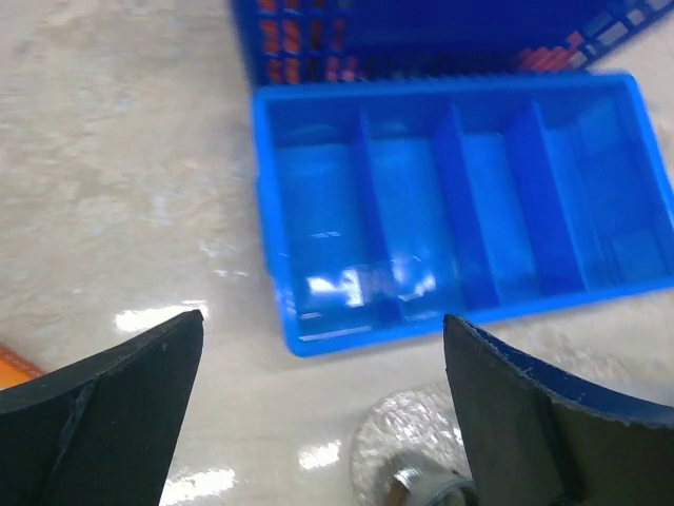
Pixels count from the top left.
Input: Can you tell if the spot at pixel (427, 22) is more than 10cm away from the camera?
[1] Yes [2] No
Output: [1]
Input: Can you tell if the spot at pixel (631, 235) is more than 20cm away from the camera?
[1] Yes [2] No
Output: [1]
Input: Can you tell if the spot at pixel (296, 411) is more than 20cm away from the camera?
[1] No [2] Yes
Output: [2]
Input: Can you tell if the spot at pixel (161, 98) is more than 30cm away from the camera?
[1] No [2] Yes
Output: [2]
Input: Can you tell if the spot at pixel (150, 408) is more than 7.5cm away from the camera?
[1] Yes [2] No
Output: [1]
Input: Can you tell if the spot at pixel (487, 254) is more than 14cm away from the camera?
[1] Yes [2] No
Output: [1]
